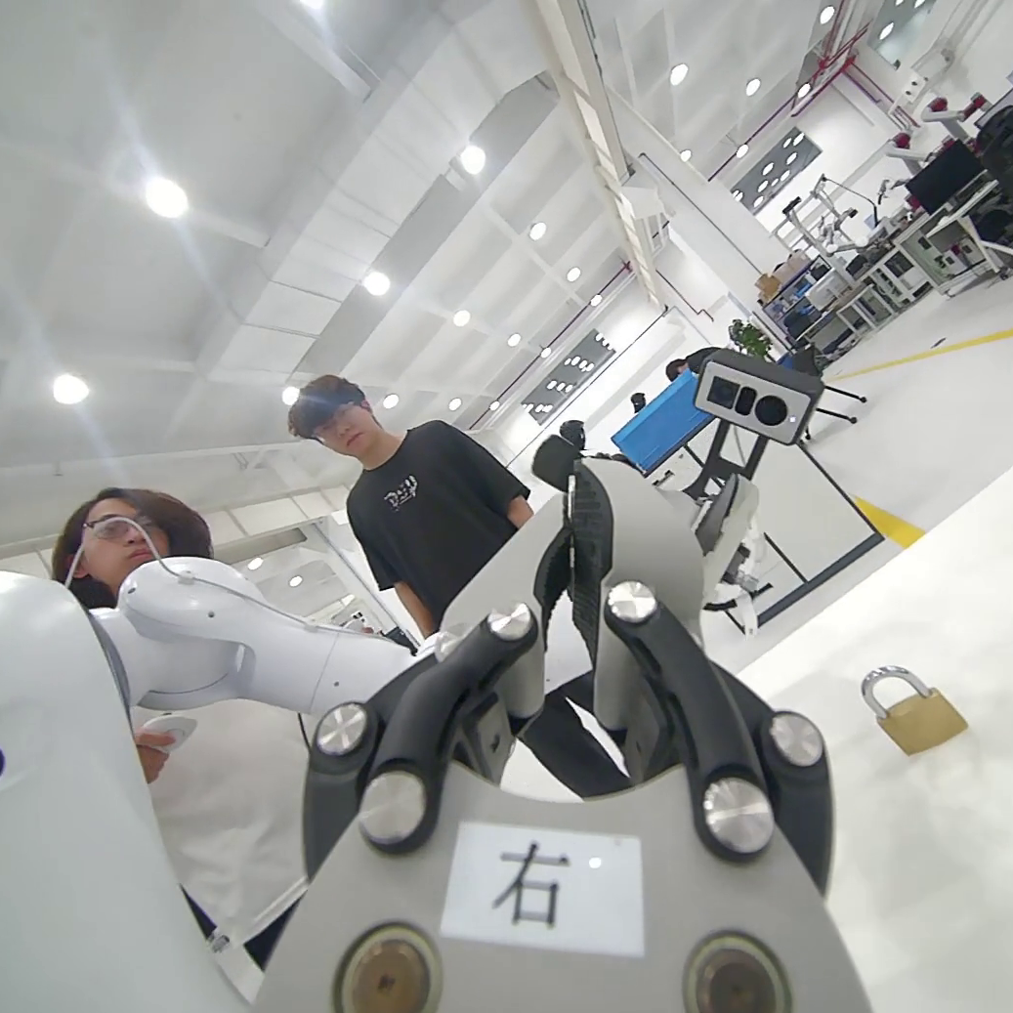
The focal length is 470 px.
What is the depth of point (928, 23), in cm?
492.5
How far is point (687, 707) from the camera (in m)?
0.078
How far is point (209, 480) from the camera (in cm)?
512.5
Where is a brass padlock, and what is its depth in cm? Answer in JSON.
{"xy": [911, 709], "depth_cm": 29.3}
